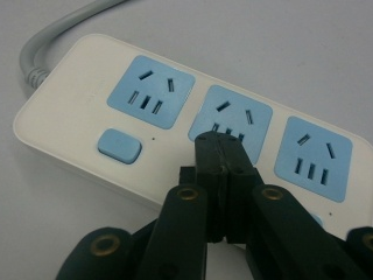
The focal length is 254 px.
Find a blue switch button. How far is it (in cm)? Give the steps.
Location: (119, 145)
Endpoints: (100, 138), (139, 154)
Size in pixels = sqrt((139 - 100)**2 + (154 - 138)**2) = 42 px
True size ~ 1.9 cm
Distance = focal length * true size / size in pixels = 254 * 1.9 / 42 = 11.5 cm
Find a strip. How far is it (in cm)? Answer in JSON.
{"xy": [91, 127], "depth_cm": 11.4}
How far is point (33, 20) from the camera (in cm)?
17.3
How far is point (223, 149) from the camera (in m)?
0.087
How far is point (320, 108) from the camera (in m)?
0.167
